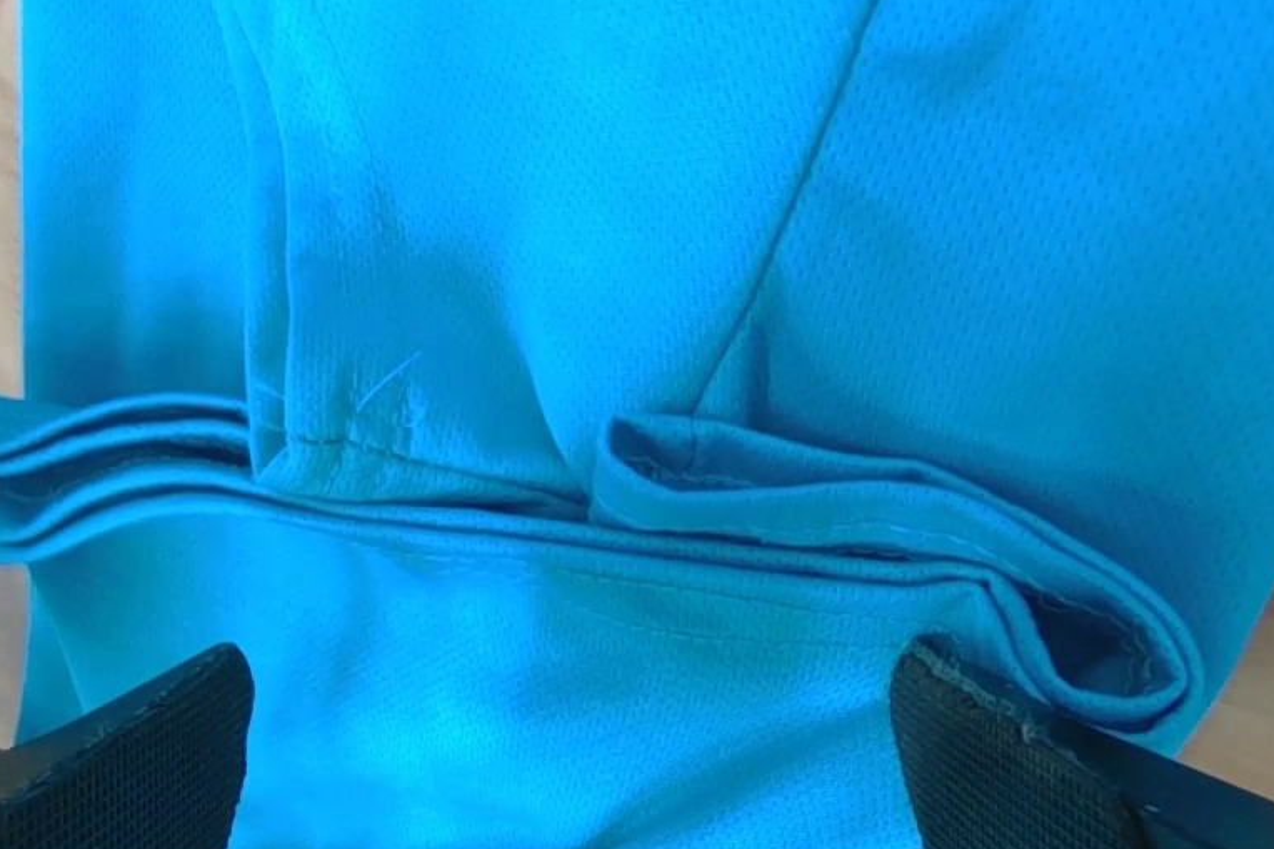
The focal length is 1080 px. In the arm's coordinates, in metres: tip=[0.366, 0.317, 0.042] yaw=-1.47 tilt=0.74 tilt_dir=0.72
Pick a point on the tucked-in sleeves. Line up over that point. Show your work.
Tucked-in sleeves: at (532, 502)
Going straight down, the gripper lands at: (619, 624)
Error right in the picture ≈ -0.014 m
Error up in the picture ≈ 0.018 m
Picture right, in the arm's axes = (cos(yaw), sin(yaw)) = (cos(-1.47), sin(-1.47)) = (0.101, -0.995)
Picture up, in the arm's axes = (-sin(yaw), cos(yaw)) = (0.995, 0.101)
Move = error right × picture right + error up × picture up = -0.014 × (0.101, -0.995) + 0.018 × (0.995, 0.101) = (0.016, 0.016) m
Target = tip + move = (0.366, 0.317) + (0.016, 0.016) = (0.382, 0.333) m
Length of the move = √(0.016² + 0.016²) = 0.023 m
Lined up before moving (within 0.02 m)? 0.023 ≥ 0.02, so no
